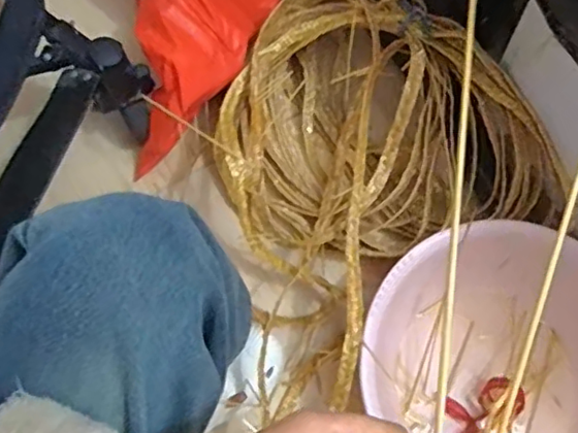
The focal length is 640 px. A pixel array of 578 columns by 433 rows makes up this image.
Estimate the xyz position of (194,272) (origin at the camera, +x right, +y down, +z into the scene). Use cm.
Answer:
(-5.5, 3.3, 38.1)

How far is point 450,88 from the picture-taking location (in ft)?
2.690

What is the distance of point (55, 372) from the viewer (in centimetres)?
35.6

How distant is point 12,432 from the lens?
12.72 inches

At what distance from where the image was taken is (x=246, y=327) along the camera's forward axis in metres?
0.713

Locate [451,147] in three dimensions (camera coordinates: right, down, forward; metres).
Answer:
(0.213, -0.090, 0.819)

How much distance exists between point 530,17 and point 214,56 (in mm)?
399

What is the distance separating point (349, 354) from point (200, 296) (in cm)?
38.1

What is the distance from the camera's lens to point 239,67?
2.842ft

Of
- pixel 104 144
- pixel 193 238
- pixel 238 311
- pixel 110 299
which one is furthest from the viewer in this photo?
pixel 104 144

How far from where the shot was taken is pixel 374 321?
75.6 cm

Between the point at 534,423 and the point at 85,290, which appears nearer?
the point at 85,290

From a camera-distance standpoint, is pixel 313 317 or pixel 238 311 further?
pixel 313 317

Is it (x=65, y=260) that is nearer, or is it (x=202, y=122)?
(x=65, y=260)

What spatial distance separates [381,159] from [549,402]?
39.6cm

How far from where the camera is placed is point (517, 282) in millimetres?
861

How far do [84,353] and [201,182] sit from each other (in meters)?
0.613

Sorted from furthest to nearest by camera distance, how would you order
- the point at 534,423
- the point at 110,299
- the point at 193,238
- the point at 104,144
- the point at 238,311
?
the point at 104,144, the point at 534,423, the point at 238,311, the point at 193,238, the point at 110,299

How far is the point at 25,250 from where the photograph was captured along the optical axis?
37.7 centimetres

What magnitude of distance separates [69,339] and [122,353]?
29 mm

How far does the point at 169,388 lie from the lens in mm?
391

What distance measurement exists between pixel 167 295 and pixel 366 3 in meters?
0.573

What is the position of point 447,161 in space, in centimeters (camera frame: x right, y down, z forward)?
(21.0, -7.3, 82.7)
